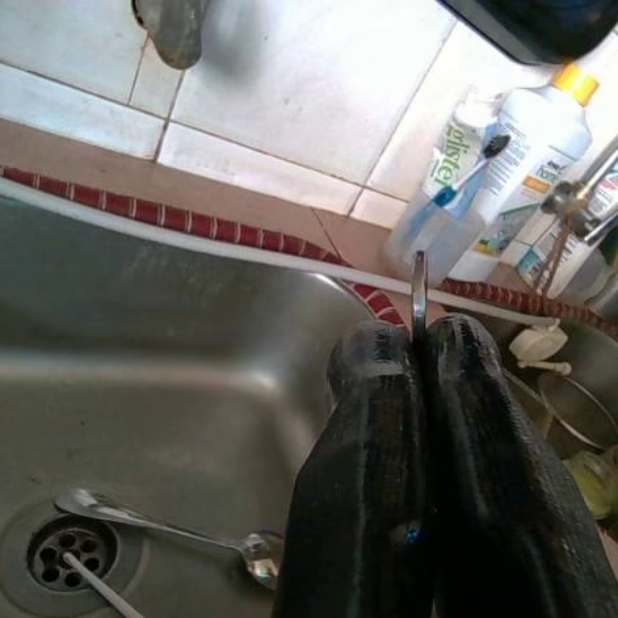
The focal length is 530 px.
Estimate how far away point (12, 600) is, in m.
0.295
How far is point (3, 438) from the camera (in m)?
0.350
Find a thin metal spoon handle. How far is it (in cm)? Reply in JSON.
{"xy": [127, 610], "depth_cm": 31.4}
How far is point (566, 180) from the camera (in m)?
0.619
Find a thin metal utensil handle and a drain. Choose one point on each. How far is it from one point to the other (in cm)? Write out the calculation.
Thin metal utensil handle: at (421, 311), depth: about 11.0 cm
Drain: at (89, 538), depth: about 33.6 cm
Difference across the image: about 24.1 cm
Depth difference = 33.6 - 11.0 = 22.6 cm
Distance = sqrt(difference across the image^2 + depth difference^2) = sqrt(24.1^2 + 22.6^2) = 33.0 cm
